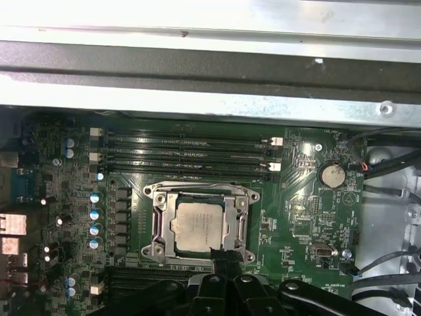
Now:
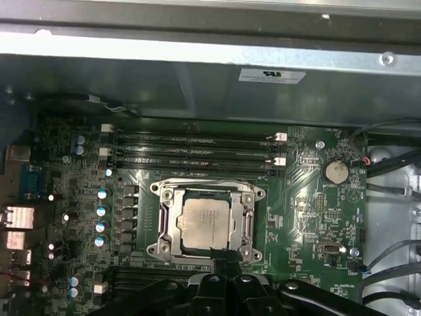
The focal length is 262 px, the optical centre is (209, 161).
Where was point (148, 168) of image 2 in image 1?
[141, 171]
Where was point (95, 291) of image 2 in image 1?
[92, 292]
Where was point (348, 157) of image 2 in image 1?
[346, 159]
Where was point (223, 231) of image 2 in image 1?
[217, 234]
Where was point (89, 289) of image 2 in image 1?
[87, 288]
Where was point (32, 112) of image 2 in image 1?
[16, 120]
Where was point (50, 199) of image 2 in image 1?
[43, 203]
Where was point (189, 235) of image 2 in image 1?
[183, 238]
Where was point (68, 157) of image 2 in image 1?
[59, 160]
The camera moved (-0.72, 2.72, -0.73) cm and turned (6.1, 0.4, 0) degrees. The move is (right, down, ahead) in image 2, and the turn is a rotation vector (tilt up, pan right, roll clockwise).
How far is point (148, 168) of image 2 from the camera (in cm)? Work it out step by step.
Same point in image 1: (141, 171)
Lens distortion: small
Corrected for the turn = (141, 171) rotated by (-6.1, -0.4, 0) degrees = (138, 199)
Shift in y = 199 - 168 = 31 px
Pixels from centre = 199 - 161 = 38 px
Depth = (focal length * move down - pixels from centre * move ahead) / shift = (262 * 2.72 - 38 * (-0.73)) / 31 = (712.64 - (-27.74)) / 31 = 740.38 / 31 = 23.9 cm
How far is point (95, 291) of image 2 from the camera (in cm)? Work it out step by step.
Same point in image 1: (92, 292)
Lens distortion: small
Corrected for the turn = (92, 292) rotated by (-6.1, -0.4, 0) degrees = (82, 329)
Shift in y = 329 - 291 = 38 px
Pixels from centre = 329 - 161 = 168 px
Depth = (focal length * move down - pixels from centre * move ahead) / shift = (262 * 2.72 - 168 * (-0.73)) / 38 = (712.64 - (-122.64)) / 38 = 835.28 / 38 = 22.0 cm
